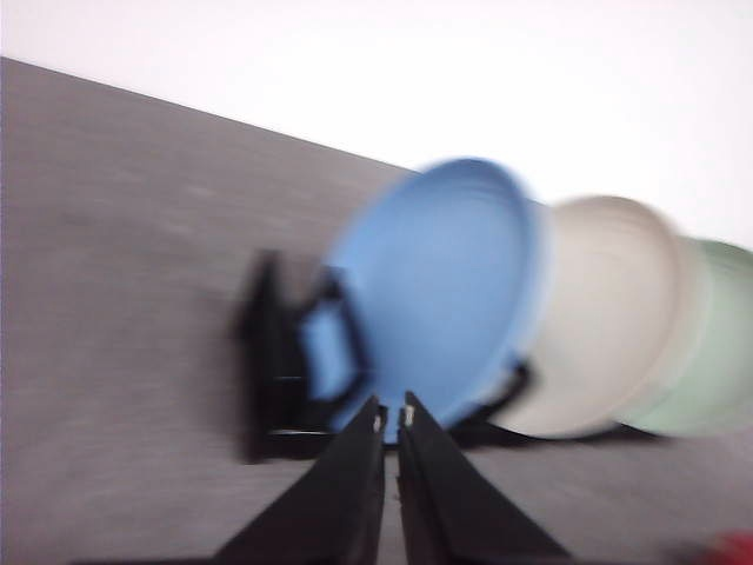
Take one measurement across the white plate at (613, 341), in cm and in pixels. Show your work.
Real span ~ 19.2 cm
Edges: (575, 435), (643, 206)
Apparent span = sqrt((643 - 575)**2 + (435 - 206)**2) = 239 px
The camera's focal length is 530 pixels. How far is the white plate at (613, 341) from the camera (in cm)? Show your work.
Distance from the camera = focal length * real span / apparent span = 530 * 19.2 / 239 = 42.6 cm
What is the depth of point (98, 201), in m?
0.456
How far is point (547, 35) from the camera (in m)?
0.720
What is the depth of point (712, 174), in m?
0.907
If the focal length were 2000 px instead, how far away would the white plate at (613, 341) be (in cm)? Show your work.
Distance from the camera = focal length * real span / apparent span = 2000 * 19.2 / 239 = 160.7 cm
